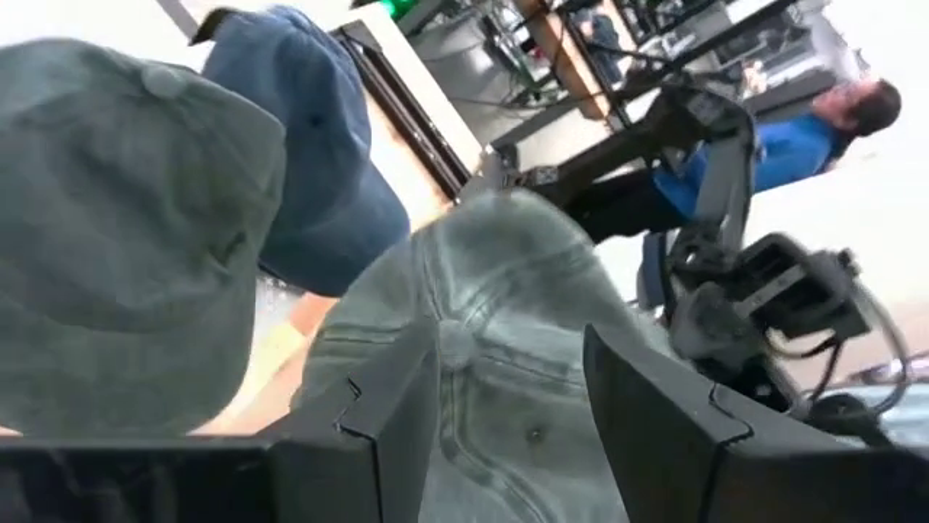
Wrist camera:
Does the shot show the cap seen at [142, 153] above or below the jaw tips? above
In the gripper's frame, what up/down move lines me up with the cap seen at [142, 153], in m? up 0.029 m
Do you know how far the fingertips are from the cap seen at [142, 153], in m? 0.223 m
